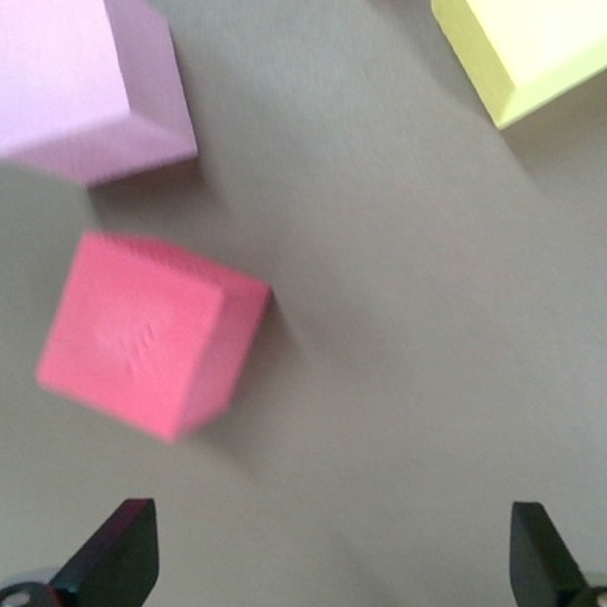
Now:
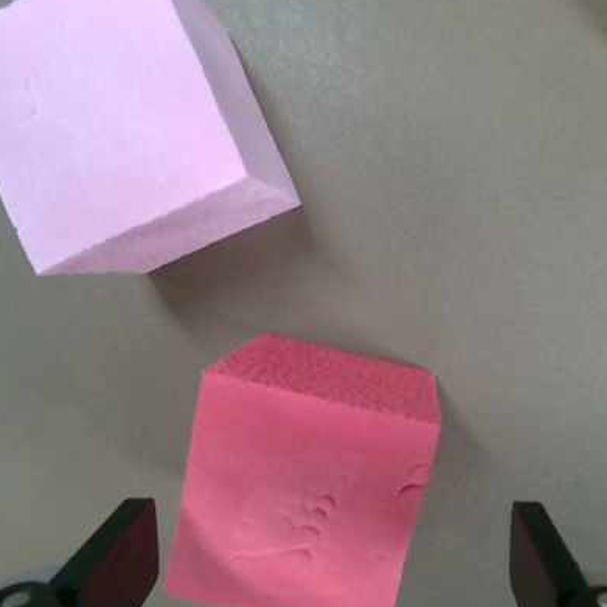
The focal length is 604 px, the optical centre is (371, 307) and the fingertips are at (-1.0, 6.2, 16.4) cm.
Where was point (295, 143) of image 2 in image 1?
[204, 111]
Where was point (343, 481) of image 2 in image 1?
[158, 318]
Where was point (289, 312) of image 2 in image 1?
[181, 230]
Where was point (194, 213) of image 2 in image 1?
[101, 131]
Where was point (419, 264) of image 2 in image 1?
[276, 208]
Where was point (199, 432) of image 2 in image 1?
[75, 278]
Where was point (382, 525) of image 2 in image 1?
[177, 350]
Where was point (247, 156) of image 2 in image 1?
[138, 99]
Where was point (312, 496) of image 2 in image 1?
[138, 326]
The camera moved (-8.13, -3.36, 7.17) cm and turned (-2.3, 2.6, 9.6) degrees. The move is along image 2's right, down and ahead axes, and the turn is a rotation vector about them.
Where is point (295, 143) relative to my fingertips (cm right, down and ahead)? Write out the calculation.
In image 1: (204, 111)
Lens distortion: small
Corrected for the turn = (204, 111) rotated by (2.3, -2.6, -9.6) degrees = (138, 115)
Parallax in x = 138 - 295 = -157 px
Pixels from centre = 138 - 371 = -233 px
Depth = (focal length * move right - pixels from centre * move ahead) / parallax = (604 * (-8.13) - (-233) * 7.17) / (-157) = (-4910.52 - (-1670.61)) / (-157) = -3239.91 / (-157) = 20.6 cm
Right of the camera = (x - centre x) * depth / focal length = (295 - 371) * 20.6 / 604 = -2.6 cm
Down from the camera = (y - centre y) * depth / focal length = (143 - 307) * 20.6 / 604 = -5.6 cm
From the fingertips = (right, down, depth) - fingertips = (-2.6, -5.6, 20.6) - (-1.0, 6.2, 16.4) = (-1.6, -11.8, 4.2) cm
Would the fingertips close on that exact spot? no
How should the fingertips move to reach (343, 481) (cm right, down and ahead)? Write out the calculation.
In image 1: (158, 318)
Lens distortion: small
Corrected for the turn = (158, 318) rotated by (2.3, -2.6, -9.6) degrees = (130, 332)
Parallax in x = 130 - 343 = -213 px
Pixels from centre = 130 - 371 = -241 px
Depth = (focal length * move right - pixels from centre * move ahead) / parallax = (604 * (-8.13) - (-241) * 7.17) / (-213) = (-4910.52 - (-1727.97)) / (-213) = -3182.55 / (-213) = 14.9 cm
Right of the camera = (x - centre x) * depth / focal length = (343 - 371) * 14.9 / 604 = -0.7 cm
Down from the camera = (y - centre y) * depth / focal length = (481 - 307) * 14.9 / 604 = 4.3 cm
From the fingertips = (right, down, depth) - fingertips = (-0.7, 4.3, 14.9) - (-1.0, 6.2, 16.4) = (0.3, -1.9, -1.5) cm
Would the fingertips close on that exact spot? no
